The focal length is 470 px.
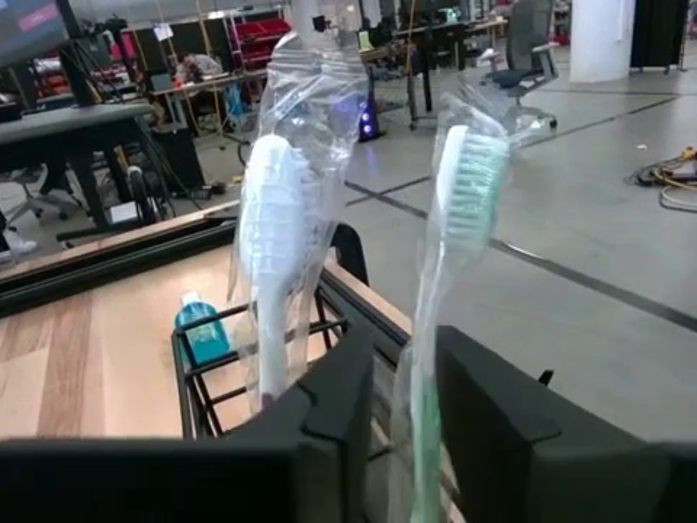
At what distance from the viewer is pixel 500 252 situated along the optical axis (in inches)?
89.57

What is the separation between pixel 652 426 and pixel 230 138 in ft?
16.52

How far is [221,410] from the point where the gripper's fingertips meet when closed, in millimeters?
242

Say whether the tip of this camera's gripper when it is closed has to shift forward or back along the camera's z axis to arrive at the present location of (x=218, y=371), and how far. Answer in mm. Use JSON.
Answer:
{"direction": "forward", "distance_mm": 246}

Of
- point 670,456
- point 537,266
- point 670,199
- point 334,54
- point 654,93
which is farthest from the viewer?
point 654,93

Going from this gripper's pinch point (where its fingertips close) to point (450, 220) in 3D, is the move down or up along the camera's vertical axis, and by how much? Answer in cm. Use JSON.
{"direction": "up", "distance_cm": 2.8}

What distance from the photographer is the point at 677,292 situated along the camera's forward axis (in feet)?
5.71

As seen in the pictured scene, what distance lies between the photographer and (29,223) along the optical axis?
11.997 feet

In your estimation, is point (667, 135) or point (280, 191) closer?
point (280, 191)

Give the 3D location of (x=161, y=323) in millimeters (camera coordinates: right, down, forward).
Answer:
(-172, 57, 436)

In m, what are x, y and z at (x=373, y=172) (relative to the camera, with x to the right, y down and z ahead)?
(0.209, -0.731, 3.856)

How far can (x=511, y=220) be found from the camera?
2.59 meters

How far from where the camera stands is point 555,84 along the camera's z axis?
5461mm

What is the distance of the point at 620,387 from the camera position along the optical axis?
4.531ft

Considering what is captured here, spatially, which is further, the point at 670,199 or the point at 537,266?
the point at 670,199

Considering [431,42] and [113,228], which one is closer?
[113,228]

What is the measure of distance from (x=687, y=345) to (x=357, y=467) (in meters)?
1.81

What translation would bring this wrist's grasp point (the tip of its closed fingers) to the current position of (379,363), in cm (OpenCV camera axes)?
(0.9, 5.2, 21.8)

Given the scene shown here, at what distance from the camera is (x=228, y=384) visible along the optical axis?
0.34m

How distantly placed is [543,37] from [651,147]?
4.152 ft

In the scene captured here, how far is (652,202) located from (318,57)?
2910mm

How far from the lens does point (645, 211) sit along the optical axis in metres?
2.39

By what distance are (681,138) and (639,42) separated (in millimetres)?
2411

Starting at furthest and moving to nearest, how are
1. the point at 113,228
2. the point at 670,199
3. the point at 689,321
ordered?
1. the point at 113,228
2. the point at 670,199
3. the point at 689,321

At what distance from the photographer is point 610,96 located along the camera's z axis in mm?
4702

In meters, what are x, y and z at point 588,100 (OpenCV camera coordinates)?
(2.458, -1.641, 4.730)

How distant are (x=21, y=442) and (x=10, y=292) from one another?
1.935ft
